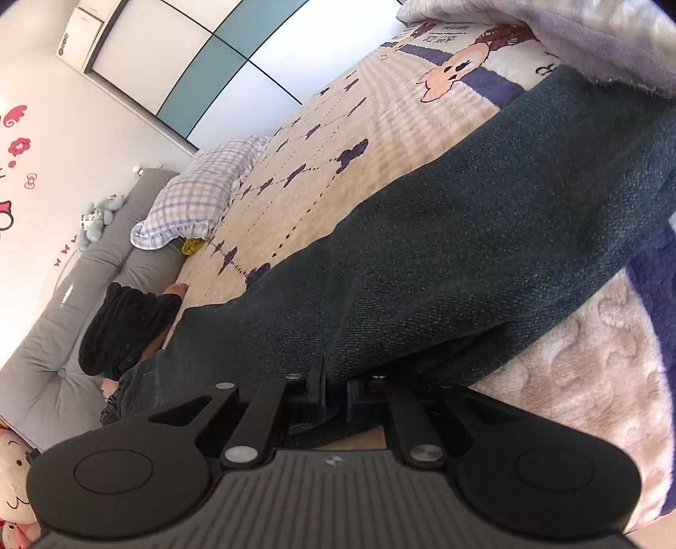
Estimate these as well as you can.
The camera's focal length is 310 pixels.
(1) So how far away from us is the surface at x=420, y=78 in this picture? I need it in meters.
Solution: ~0.385 m.
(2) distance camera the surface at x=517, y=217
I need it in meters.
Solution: ~0.118 m.
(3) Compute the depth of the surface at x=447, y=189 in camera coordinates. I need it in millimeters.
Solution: ~160 mm.
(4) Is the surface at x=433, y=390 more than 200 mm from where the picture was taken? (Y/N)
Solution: N.
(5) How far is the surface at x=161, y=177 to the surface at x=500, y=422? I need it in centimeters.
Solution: ~171.1 cm.
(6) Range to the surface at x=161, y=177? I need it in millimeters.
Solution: ~1373 mm.
